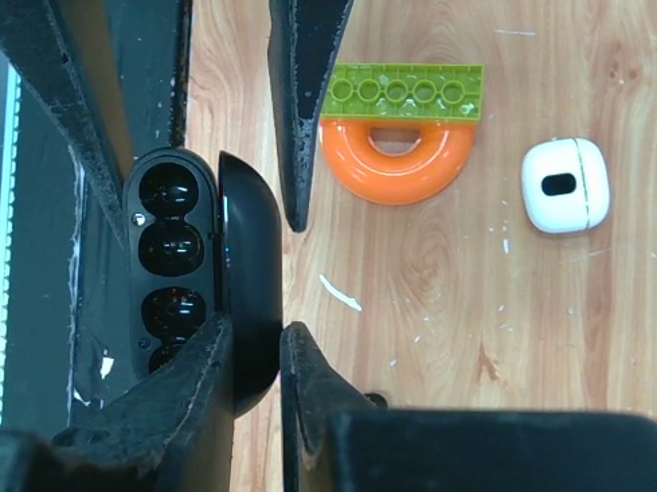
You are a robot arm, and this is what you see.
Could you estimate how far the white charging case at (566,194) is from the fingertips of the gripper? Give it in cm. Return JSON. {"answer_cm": 25.0}
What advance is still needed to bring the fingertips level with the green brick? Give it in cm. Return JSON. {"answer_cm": 21.7}
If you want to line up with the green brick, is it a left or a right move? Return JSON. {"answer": "right"}
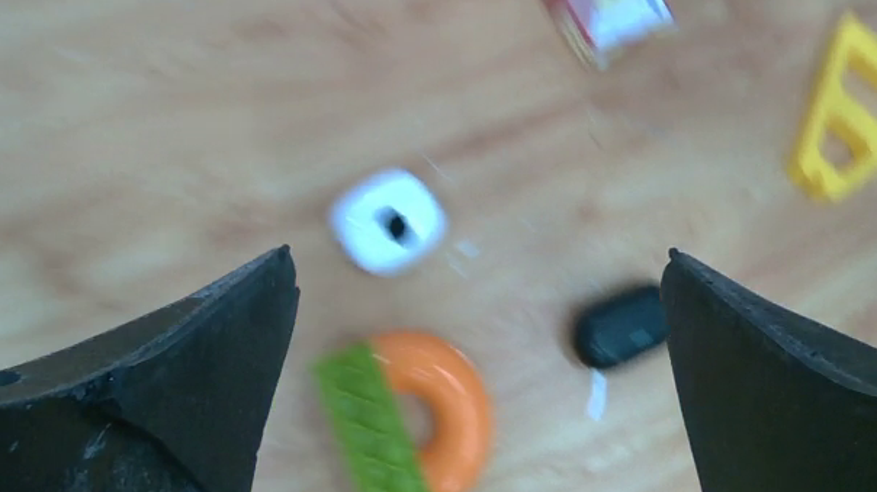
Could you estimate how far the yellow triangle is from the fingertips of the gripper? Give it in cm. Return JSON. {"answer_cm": 35.9}
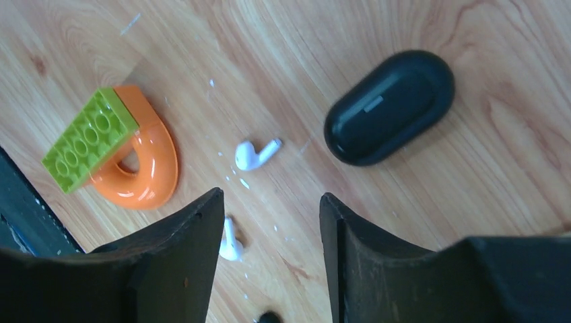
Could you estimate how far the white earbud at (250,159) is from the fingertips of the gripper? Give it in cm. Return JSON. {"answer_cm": 4.1}
